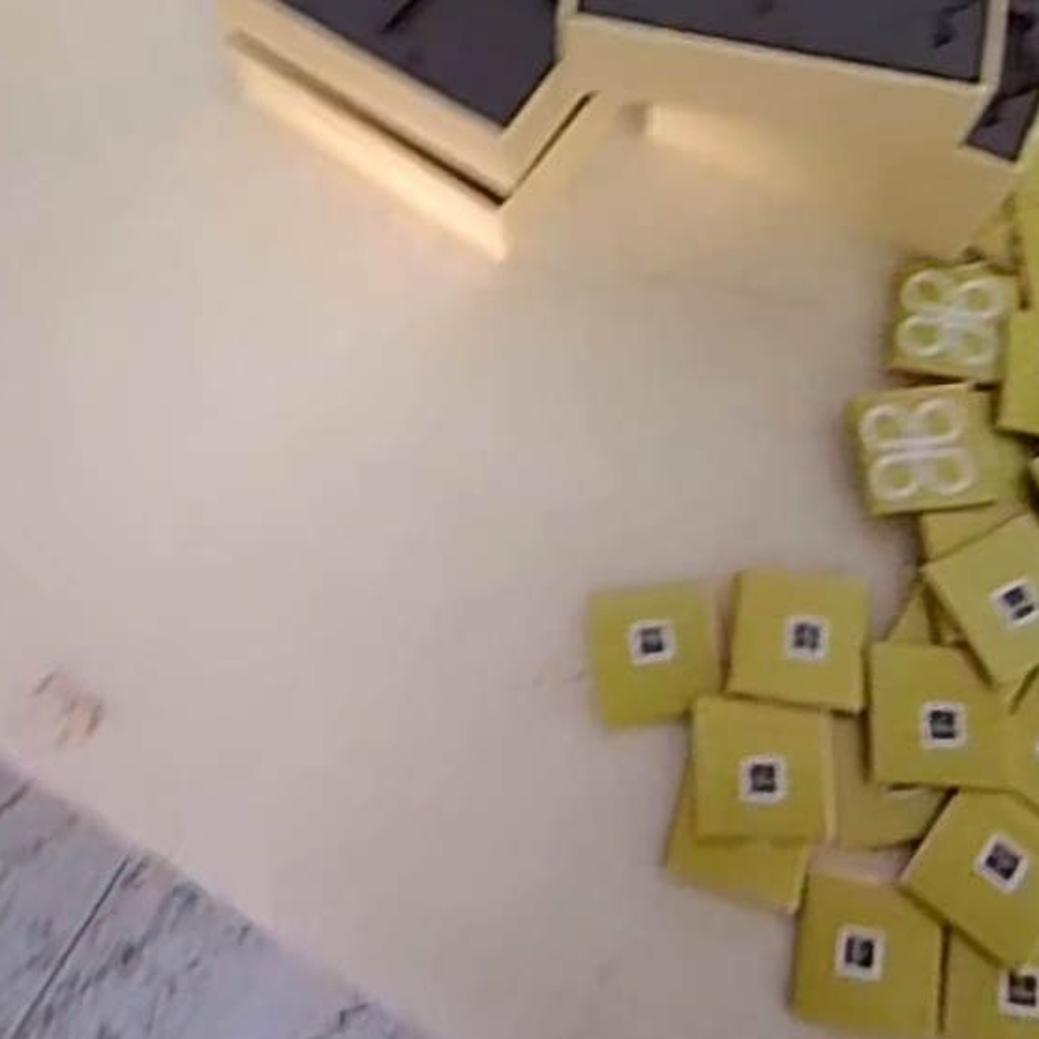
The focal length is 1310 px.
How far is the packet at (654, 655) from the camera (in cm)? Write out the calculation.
Endpoints: (653, 585), (653, 727)
Actual span: about 3.9 cm
Span in pixels = 727 - 585 = 142 px
Depth = focal length * actual span / span in pixels = 1310 * 3.9 / 142 = 36.0 cm
